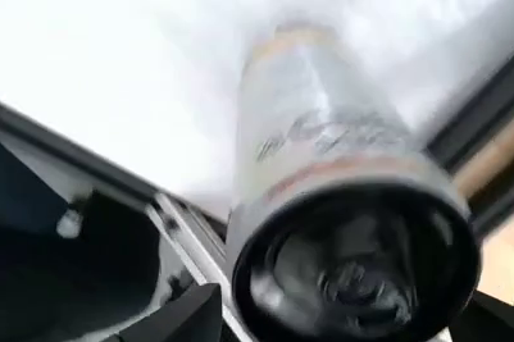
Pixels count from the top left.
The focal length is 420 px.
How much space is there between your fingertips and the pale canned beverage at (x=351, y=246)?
The pale canned beverage at (x=351, y=246) sits 0.022m from the gripper's fingertips.

